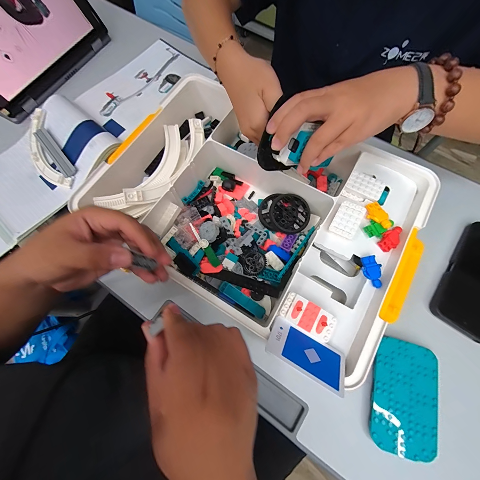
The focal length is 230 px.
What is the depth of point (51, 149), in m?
0.411
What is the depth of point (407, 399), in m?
0.285
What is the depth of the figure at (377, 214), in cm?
29.9
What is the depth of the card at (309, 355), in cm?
24.8
